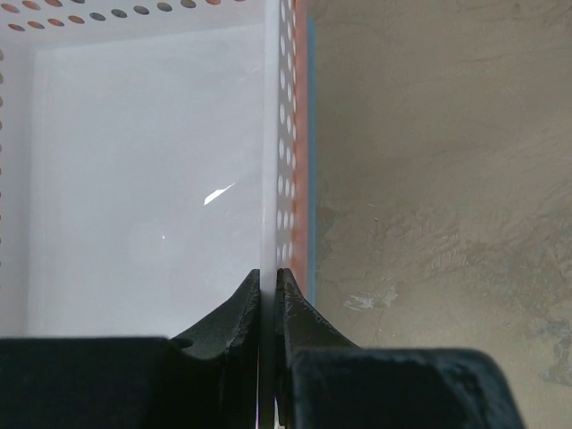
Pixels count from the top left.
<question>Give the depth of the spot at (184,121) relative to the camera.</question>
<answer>Estimated at 22.9 centimetres.</answer>
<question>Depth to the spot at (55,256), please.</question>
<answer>It's about 24.6 centimetres away.</answer>
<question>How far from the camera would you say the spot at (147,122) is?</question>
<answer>It's 23.4 centimetres away.</answer>
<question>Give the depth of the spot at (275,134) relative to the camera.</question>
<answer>About 13.3 centimetres.</answer>
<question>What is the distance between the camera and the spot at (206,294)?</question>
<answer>I'd say 22.2 centimetres.</answer>
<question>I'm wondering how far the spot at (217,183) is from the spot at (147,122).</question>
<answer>They're about 6.6 centimetres apart.</answer>
